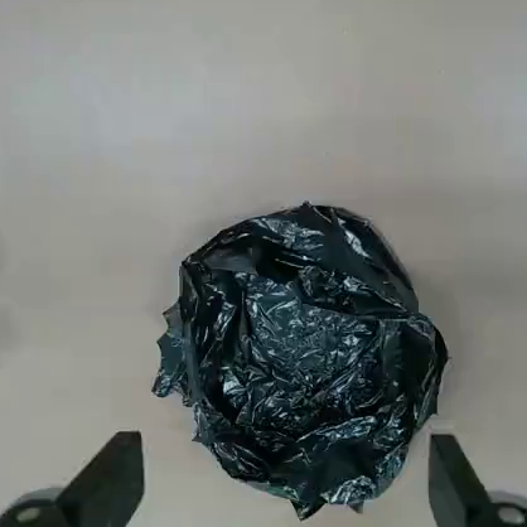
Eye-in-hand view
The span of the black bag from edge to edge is 32.9 cm.
